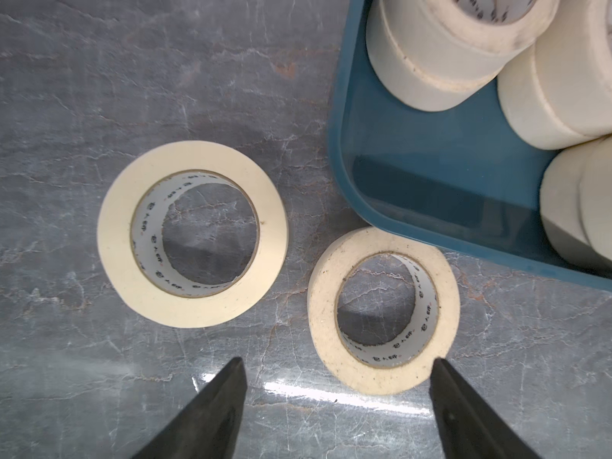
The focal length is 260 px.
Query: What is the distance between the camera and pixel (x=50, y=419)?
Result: 8.1 in
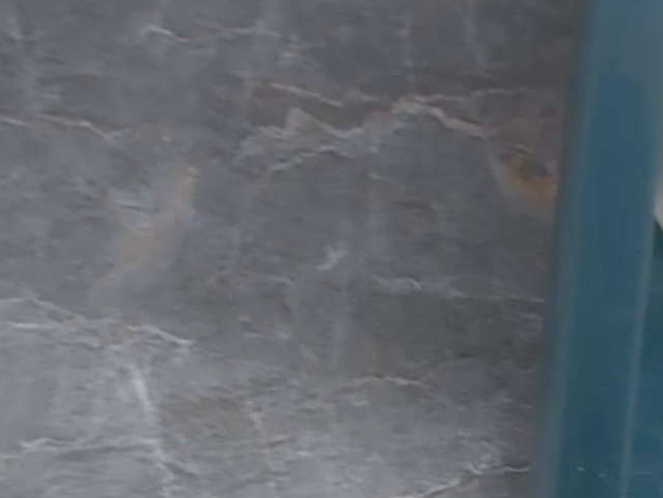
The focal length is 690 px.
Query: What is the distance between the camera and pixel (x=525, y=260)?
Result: 5.5 in
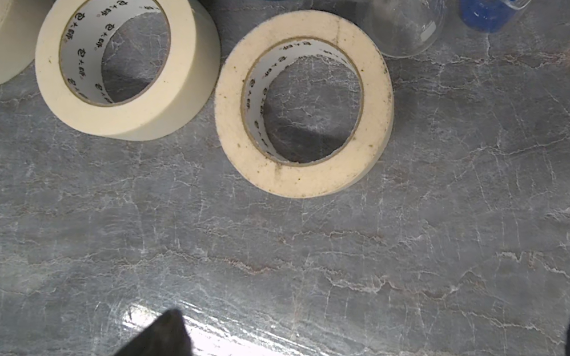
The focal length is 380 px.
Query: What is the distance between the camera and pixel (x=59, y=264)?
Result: 13.3 in
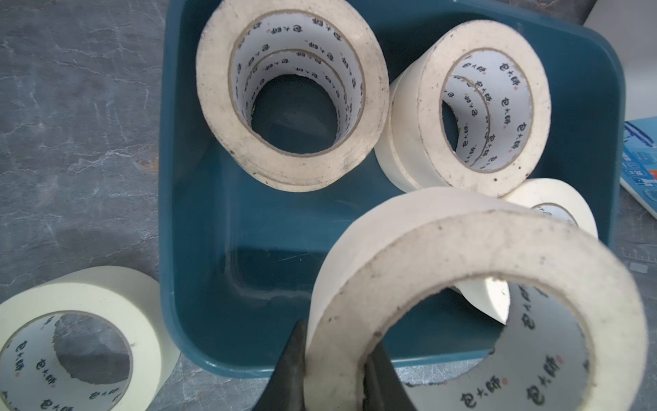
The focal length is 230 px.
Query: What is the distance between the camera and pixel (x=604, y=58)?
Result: 7.8 in
